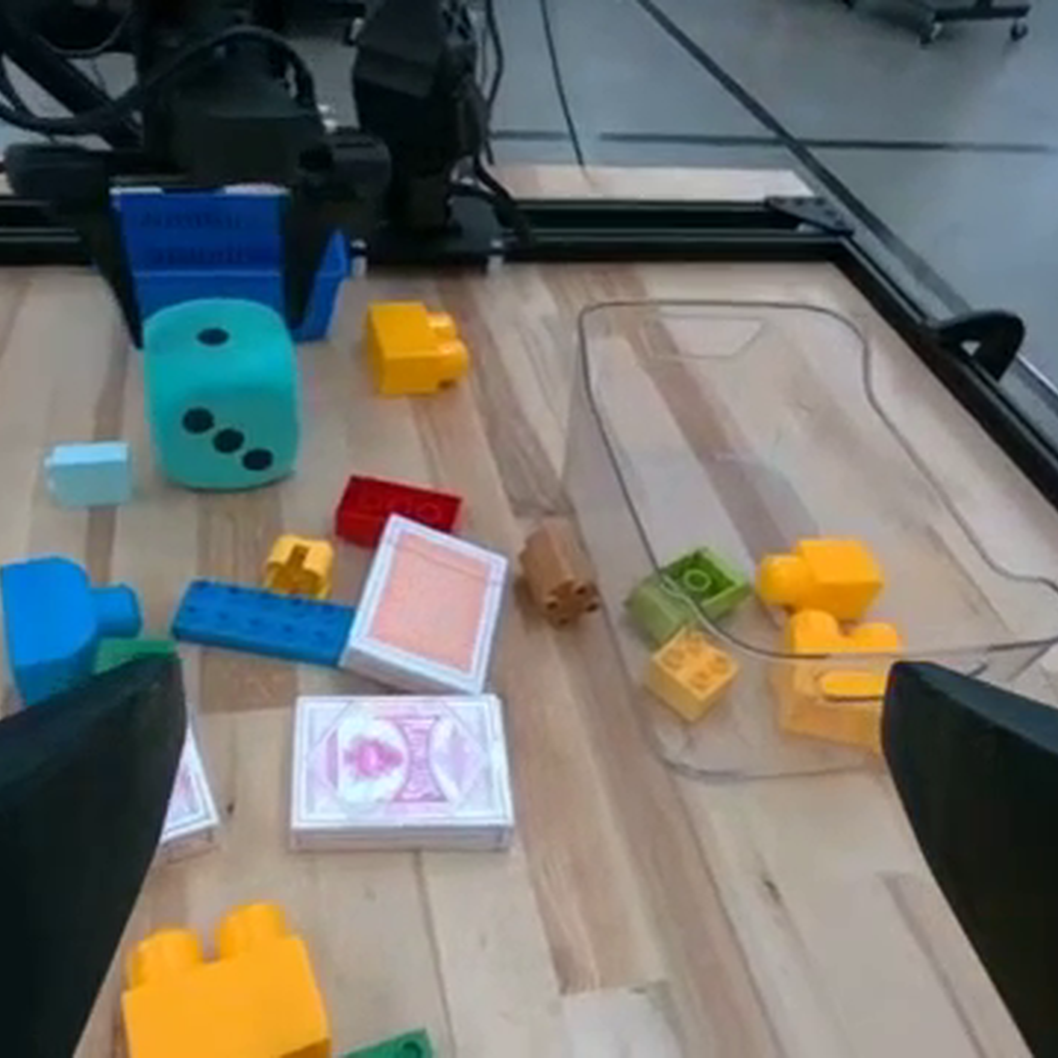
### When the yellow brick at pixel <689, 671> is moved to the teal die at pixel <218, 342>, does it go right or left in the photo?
left

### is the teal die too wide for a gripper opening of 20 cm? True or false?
False

